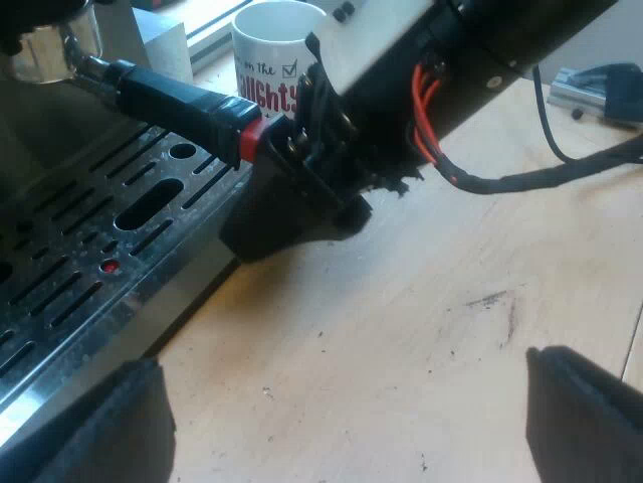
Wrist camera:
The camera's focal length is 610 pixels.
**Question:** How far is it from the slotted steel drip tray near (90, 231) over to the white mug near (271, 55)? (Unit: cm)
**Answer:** Roughly 20.5 centimetres

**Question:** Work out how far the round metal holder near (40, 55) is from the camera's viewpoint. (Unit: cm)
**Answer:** Roughly 30.5 centimetres

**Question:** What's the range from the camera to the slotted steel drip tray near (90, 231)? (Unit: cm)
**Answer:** Roughly 37.9 centimetres

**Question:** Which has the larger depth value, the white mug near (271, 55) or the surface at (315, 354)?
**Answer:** The white mug near (271, 55)

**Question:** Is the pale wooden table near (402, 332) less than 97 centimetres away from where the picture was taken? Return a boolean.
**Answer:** True

